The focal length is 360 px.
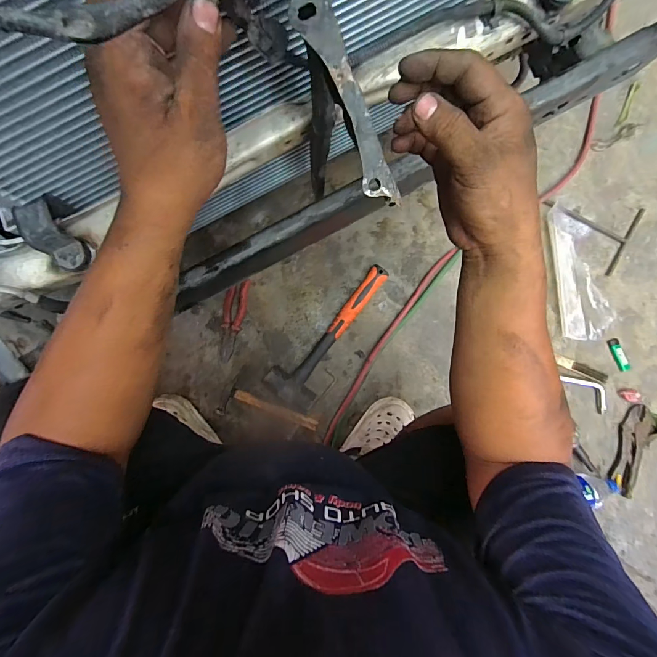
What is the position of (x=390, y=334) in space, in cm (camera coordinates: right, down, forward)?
(14.9, 1.6, 86.3)

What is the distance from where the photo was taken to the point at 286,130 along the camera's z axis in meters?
0.372

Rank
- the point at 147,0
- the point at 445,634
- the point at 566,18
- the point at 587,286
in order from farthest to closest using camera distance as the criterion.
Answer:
the point at 587,286, the point at 566,18, the point at 445,634, the point at 147,0

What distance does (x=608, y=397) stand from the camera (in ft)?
2.759

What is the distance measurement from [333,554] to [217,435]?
2.044 feet

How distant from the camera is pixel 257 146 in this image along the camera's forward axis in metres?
0.368

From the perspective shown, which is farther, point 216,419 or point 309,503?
point 216,419

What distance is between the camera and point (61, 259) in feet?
1.155

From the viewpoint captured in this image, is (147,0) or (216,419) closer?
(147,0)

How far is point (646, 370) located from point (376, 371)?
639mm

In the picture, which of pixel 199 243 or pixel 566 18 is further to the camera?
pixel 199 243

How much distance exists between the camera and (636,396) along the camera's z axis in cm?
83.1

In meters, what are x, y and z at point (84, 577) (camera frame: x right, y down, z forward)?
(-0.145, 0.148, 0.212)

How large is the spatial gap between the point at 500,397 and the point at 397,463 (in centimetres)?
23.1

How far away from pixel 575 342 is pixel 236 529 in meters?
0.873

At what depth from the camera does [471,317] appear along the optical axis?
32.9cm

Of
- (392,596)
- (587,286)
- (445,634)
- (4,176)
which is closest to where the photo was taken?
(445,634)

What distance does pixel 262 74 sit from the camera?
1.128 feet

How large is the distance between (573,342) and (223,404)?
843mm

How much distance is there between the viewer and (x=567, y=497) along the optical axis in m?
0.316

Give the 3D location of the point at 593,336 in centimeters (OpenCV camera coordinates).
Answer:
(62.2, 2.0, 84.0)

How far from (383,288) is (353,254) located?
0.110m

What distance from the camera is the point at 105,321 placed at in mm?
266
